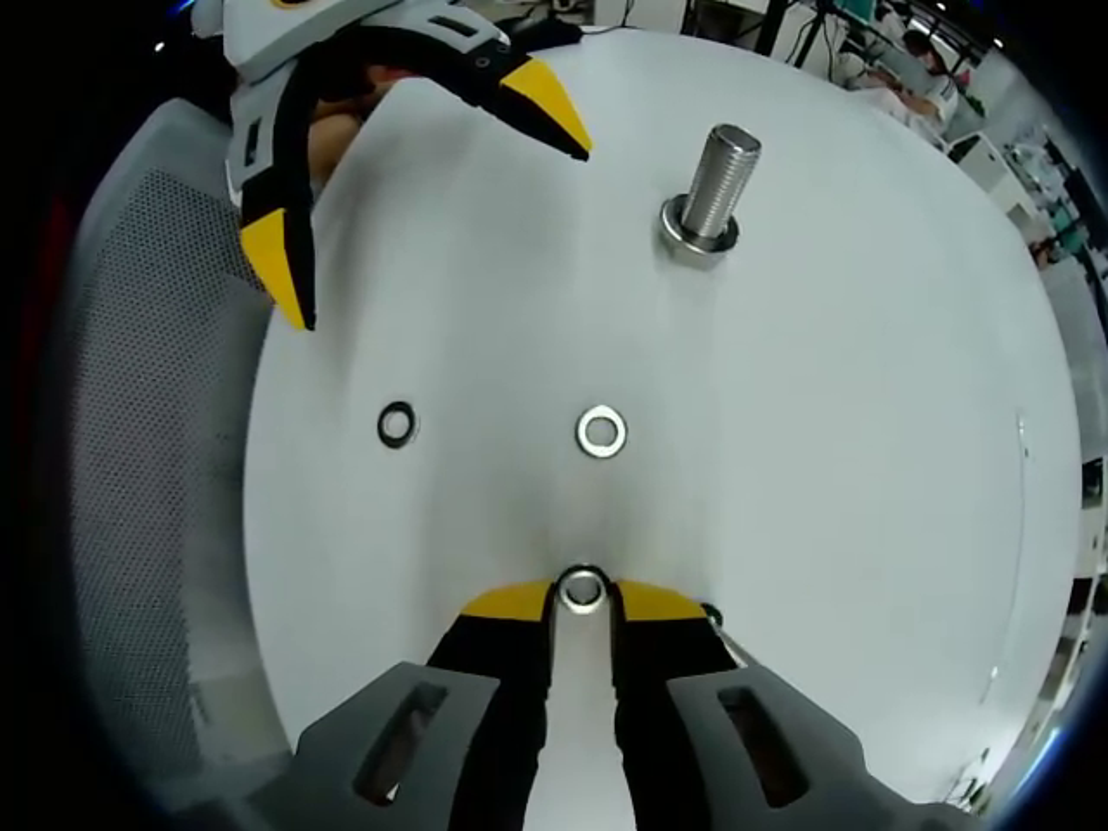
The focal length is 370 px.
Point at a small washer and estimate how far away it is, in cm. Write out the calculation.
Pixel: (601, 414)
Edge pixels: (601, 405), (601, 457)
Size in the image = 457 − 405 = 52 px
Real size ≈ 1.9 cm
Depth = focal length × real size ÷ size in the image = 370 × 1.9 ÷ 52 = 13.5 cm
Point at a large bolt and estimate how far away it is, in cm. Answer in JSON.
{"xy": [698, 224], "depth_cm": 12.8}
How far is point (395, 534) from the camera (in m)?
0.129
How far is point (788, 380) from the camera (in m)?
0.137
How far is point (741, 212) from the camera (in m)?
0.155
